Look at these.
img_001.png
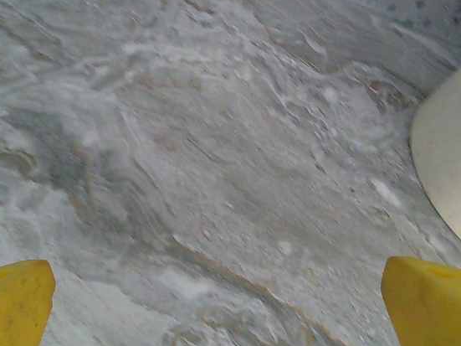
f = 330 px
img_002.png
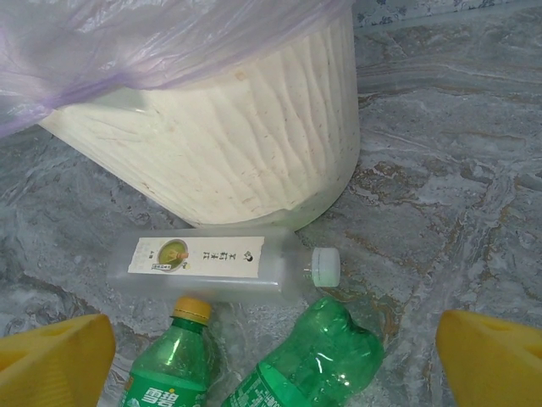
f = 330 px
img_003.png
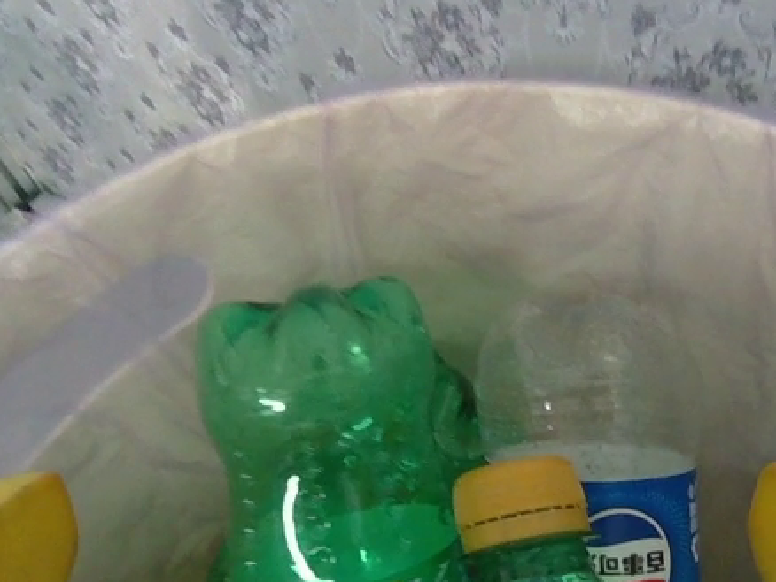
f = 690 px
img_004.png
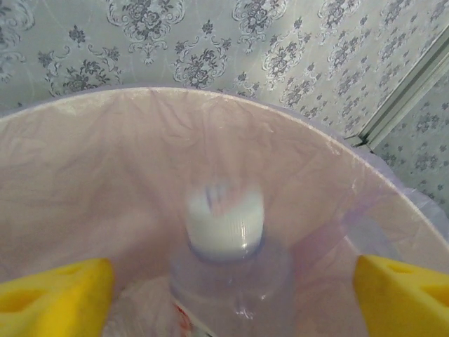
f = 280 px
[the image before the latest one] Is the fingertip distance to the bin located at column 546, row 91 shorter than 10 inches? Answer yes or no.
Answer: yes
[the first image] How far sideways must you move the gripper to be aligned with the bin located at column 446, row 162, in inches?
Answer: The left/right gap between the gripper fingers and the bin located at column 446, row 162 measures 7.6 inches to the right.
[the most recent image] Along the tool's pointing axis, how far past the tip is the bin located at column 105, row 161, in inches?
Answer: The axial distance from the jaws to the bin located at column 105, row 161 is 3.9 inches.
